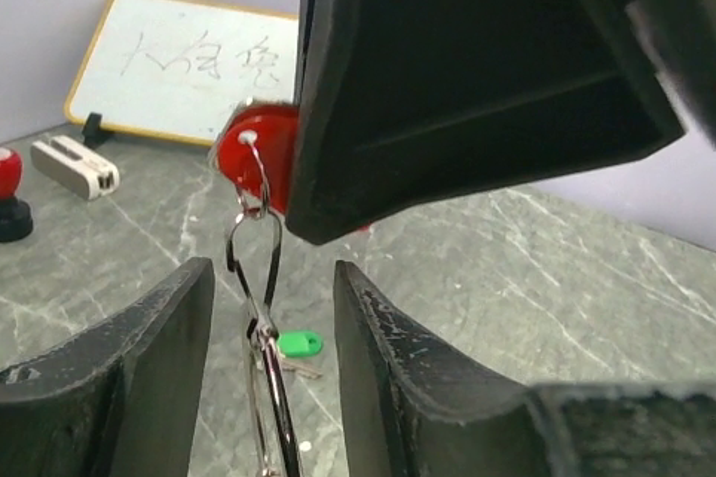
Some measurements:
<question>How far to go forward till I'm level with the knob?</question>
<answer>23.1 centimetres</answer>
<question>Estimate how far the red key sits to the left or right of the gripper tips.</question>
<answer>1.3 centimetres to the left</answer>
<question>Operator check: the knob left or right of TCP?</question>
<answer>left</answer>
